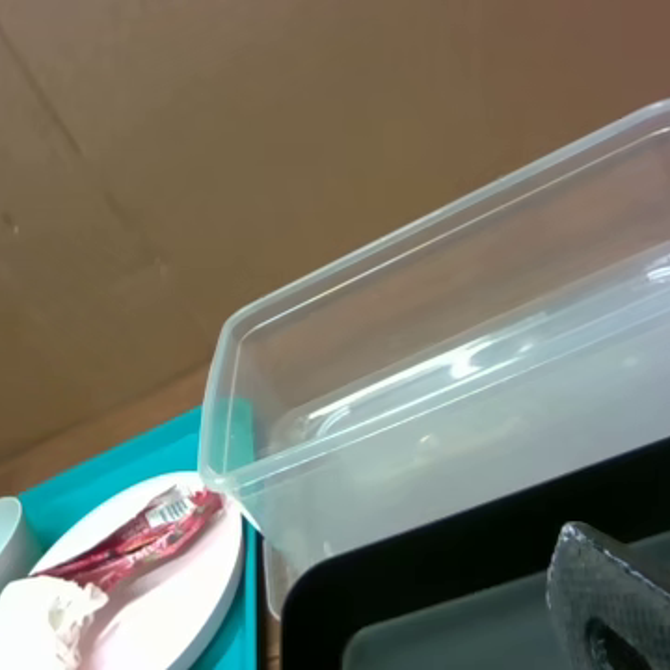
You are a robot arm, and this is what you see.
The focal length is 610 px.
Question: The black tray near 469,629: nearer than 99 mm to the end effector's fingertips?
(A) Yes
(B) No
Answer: B

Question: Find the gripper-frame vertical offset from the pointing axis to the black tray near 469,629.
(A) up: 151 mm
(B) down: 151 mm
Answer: B

